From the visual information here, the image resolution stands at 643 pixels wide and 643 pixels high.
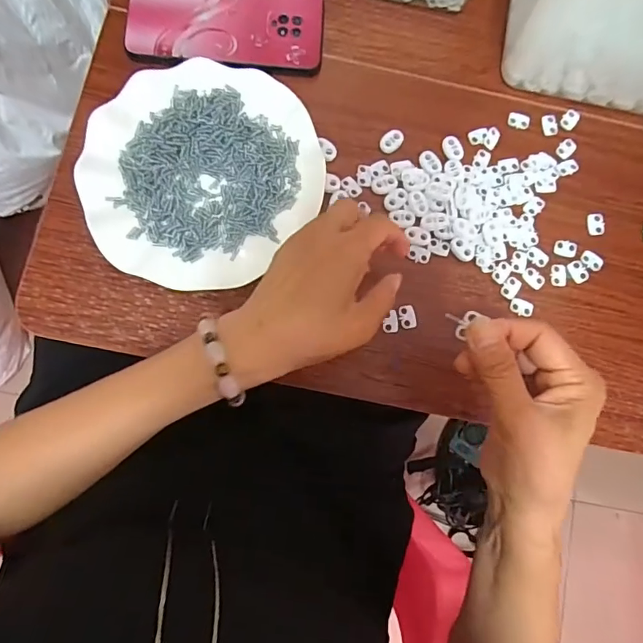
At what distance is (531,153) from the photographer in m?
0.407

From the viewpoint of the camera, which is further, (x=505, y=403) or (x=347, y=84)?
(x=347, y=84)

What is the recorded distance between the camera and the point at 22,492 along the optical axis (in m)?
0.265

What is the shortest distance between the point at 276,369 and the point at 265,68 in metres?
0.272

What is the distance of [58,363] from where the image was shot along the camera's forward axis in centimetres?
50.5

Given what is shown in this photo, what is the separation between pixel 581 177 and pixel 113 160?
1.296ft

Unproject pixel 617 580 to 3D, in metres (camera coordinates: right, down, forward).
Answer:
(0.553, 0.484, 0.883)

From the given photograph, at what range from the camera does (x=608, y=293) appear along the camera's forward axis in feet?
1.302

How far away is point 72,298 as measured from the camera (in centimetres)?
37.1

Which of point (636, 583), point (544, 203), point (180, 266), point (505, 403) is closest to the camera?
point (505, 403)

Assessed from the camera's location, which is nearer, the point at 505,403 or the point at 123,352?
the point at 505,403

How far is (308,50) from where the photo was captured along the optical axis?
0.400 m

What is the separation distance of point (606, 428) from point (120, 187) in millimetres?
437

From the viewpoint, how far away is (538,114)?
41.2 centimetres

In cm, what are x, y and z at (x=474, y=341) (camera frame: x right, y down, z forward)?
(8.9, 1.1, 27.2)

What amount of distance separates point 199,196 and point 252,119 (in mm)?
78

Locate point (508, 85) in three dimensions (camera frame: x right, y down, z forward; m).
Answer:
(0.168, -0.212, 0.414)

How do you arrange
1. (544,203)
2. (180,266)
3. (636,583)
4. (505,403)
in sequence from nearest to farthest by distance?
(505,403), (180,266), (544,203), (636,583)

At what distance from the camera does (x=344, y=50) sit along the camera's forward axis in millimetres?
421

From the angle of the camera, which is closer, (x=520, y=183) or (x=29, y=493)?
(x=29, y=493)

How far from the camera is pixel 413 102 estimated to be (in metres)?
0.418

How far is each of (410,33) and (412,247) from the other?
208 mm

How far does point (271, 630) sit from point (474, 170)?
1.316ft
